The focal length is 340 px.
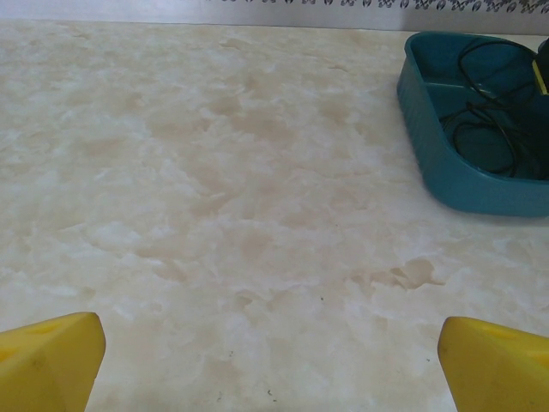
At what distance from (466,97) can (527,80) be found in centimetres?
6.4

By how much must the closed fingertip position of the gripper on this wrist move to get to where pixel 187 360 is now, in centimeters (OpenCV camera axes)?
(-5.8, 7.3, 14.3)

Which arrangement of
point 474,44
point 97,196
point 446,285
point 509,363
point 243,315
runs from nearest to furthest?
point 509,363 → point 243,315 → point 446,285 → point 97,196 → point 474,44

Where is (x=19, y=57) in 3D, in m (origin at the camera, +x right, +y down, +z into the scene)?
(-0.325, -0.198, 0.435)

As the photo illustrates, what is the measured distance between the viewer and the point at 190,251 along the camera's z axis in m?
0.288

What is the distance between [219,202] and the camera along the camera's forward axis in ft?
1.047

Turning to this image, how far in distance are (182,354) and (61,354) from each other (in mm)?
177

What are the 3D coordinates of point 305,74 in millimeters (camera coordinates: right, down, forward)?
(50, -181, 454)

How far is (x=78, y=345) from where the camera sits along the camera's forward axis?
8.3cm

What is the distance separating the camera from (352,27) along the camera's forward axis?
537mm

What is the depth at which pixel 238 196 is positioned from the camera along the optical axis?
12.78 inches

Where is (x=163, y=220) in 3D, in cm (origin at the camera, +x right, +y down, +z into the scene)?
(-9.5, 1.0, 30.4)

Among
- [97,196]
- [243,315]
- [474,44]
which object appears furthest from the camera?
[474,44]

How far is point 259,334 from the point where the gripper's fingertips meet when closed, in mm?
168

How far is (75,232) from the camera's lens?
29.0cm

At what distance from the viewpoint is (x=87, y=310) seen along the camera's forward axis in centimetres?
25.2

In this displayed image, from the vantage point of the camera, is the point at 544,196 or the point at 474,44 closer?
the point at 544,196

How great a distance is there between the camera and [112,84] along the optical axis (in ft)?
1.358

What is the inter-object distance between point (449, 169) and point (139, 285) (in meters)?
0.280

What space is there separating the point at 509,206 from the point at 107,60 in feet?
1.624

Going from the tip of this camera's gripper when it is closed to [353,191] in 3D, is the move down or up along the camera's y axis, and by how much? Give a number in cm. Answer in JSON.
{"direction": "up", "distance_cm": 5.1}

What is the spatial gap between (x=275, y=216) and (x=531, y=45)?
0.550 metres

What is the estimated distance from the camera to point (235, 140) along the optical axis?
370 mm

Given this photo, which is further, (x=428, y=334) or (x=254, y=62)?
(x=254, y=62)

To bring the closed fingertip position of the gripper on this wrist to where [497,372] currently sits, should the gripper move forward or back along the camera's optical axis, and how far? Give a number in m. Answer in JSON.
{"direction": "back", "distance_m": 0.022}

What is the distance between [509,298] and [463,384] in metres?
0.252

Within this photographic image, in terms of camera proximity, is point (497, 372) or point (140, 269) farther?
point (140, 269)
